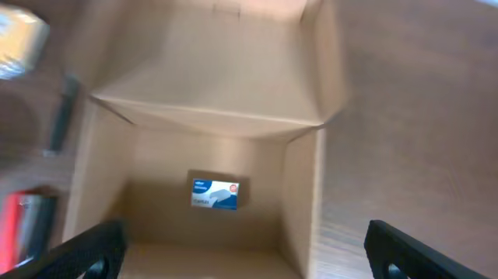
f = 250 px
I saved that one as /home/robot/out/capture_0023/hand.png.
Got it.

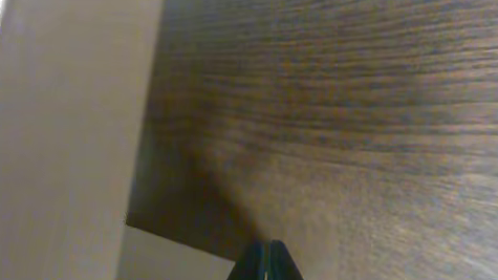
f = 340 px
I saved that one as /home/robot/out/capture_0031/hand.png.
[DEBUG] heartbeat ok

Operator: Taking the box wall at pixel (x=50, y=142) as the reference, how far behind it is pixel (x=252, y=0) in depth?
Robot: 68 mm
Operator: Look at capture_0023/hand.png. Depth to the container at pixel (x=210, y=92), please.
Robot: 229 mm
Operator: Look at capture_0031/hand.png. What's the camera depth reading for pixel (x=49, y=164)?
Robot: 93 mm
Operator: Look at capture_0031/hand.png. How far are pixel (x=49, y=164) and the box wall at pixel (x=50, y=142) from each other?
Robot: 6 mm
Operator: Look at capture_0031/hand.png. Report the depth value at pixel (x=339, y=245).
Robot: 149 mm
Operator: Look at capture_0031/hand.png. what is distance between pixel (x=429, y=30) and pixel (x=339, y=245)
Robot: 95 mm
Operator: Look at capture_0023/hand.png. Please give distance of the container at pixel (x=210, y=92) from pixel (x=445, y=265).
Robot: 200 mm
